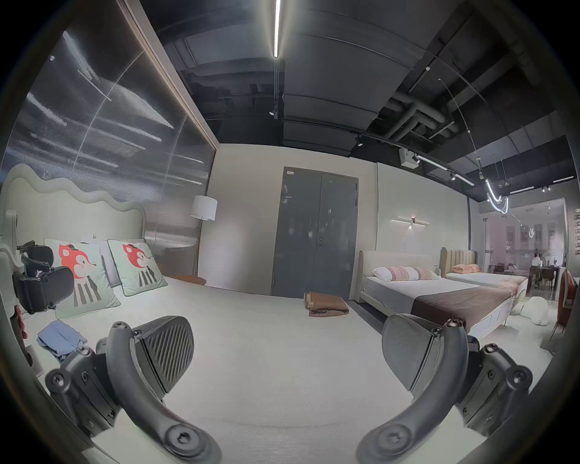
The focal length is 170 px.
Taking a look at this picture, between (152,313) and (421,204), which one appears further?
(421,204)

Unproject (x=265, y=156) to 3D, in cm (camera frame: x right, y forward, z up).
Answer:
(-45.9, 303.4, 143.9)

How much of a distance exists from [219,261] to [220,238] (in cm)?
40.7

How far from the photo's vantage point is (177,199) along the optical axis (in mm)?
2020

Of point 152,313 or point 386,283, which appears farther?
point 386,283

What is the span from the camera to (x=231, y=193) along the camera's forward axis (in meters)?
2.950

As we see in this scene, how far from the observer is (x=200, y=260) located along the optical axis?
281.7 centimetres

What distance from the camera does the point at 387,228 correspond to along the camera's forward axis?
307.1 cm

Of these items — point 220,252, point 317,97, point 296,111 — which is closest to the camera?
point 317,97

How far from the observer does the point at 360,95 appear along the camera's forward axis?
5.116ft

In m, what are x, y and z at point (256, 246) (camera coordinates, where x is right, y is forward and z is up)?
(-0.568, 2.916, -0.241)

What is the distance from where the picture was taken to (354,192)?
308.9cm

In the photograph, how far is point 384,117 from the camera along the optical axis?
276.6cm

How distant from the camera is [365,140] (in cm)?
320.3

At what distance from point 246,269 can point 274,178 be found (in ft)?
5.543

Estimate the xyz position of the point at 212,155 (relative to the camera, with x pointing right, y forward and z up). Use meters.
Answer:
(-1.496, 2.897, 1.492)

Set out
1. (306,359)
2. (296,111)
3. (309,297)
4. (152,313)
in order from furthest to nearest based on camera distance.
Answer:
(296,111) → (309,297) → (152,313) → (306,359)

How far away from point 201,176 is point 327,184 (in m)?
2.263

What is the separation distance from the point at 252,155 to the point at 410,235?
3.605m

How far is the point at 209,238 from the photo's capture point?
2.862 m

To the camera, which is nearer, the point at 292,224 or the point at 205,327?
the point at 205,327

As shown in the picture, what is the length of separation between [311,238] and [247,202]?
51.19 inches

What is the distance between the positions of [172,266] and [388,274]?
10.640ft
